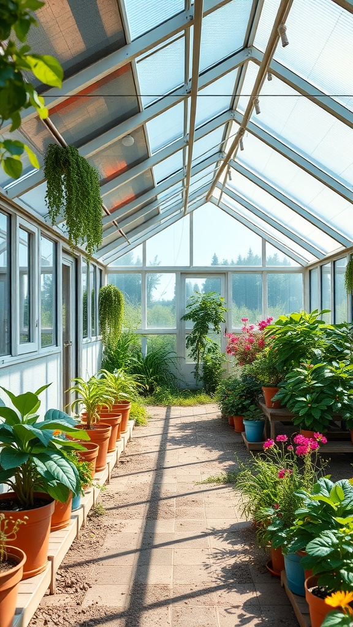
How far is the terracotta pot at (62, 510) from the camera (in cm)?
304.9
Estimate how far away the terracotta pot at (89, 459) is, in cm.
381.2
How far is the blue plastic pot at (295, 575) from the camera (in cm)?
249.8
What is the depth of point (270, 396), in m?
5.539
